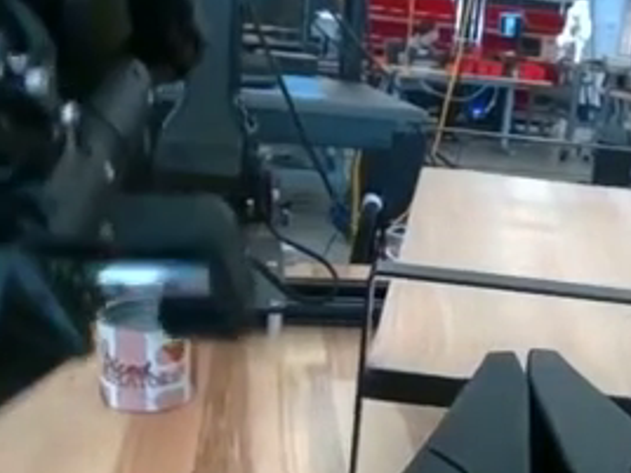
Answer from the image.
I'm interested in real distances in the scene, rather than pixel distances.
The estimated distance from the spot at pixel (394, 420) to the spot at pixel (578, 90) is 453 centimetres.
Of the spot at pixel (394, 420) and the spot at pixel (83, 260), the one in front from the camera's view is the spot at pixel (83, 260).
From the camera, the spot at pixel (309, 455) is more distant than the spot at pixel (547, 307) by 15 centimetres.
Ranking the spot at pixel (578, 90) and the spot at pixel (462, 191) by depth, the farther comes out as the spot at pixel (578, 90).
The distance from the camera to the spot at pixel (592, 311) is 31 centimetres.
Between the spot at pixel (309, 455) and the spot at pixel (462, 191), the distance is 21 centimetres.
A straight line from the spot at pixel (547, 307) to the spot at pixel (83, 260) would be 19 centimetres long.
